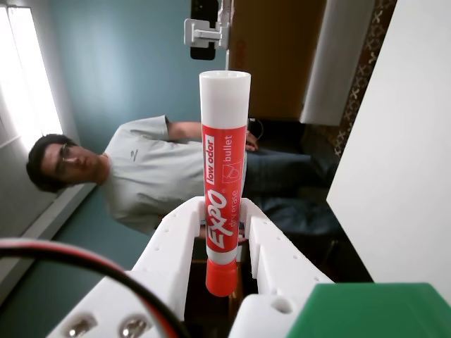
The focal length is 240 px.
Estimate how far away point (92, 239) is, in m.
2.908
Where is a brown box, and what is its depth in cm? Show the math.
Location: (275, 34)
Endpoints: (229, 53), (312, 60)
Size in the image = sqrt((312 - 229)^2 + (60 - 53)^2) = 83 px
Actual size: about 25.4 cm
Depth = focal length * actual size / size in the image = 240 * 25.4 / 83 = 73.4 cm
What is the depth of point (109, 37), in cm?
266.6
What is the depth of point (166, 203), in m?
0.883
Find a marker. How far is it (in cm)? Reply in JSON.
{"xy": [230, 127], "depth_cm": 11.3}
